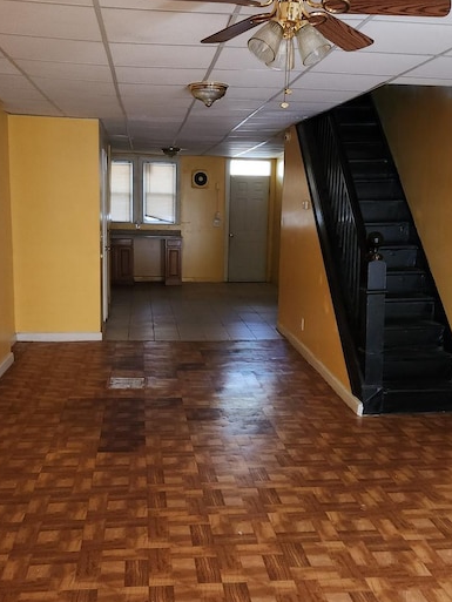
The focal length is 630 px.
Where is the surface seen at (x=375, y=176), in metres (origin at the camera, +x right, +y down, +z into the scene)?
(1.45, -1.20, 6.16)

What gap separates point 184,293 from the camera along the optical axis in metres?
10.5

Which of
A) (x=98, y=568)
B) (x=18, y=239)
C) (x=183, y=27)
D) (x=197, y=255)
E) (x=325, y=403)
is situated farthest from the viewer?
(x=197, y=255)

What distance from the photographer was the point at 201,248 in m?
11.9

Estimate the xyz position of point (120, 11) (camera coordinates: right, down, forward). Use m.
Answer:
(-0.46, -1.27, 2.83)

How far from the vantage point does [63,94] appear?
511 cm

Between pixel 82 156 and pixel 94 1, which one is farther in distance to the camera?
pixel 82 156

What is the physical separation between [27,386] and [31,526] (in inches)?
94.6

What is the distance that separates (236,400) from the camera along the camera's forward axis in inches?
193

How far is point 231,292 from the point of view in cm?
1078

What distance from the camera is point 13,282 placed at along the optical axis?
6650 mm

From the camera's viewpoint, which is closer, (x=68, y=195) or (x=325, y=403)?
(x=325, y=403)

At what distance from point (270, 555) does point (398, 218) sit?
4.01 m

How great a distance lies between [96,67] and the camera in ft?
13.1

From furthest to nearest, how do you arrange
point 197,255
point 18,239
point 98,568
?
1. point 197,255
2. point 18,239
3. point 98,568

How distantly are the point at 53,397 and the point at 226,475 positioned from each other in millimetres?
1969

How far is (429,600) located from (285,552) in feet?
2.07

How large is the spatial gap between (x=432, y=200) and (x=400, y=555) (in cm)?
351

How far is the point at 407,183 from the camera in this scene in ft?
19.7

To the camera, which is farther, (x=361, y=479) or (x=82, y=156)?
(x=82, y=156)

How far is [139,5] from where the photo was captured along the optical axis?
2.73 m

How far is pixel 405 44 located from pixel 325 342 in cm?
288

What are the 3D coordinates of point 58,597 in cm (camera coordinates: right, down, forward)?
(-65, 116, 237)
